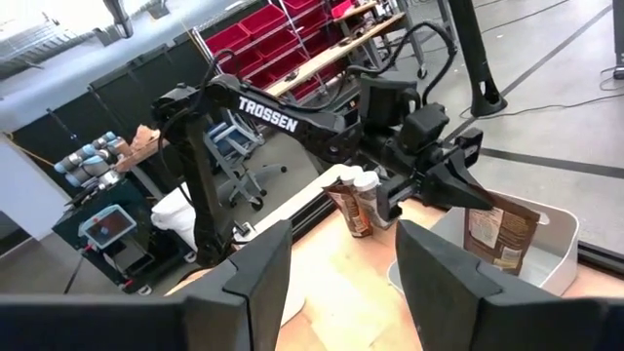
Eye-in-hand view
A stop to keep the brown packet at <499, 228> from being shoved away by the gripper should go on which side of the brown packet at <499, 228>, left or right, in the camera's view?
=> right
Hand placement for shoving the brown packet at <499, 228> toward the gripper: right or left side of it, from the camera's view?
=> right
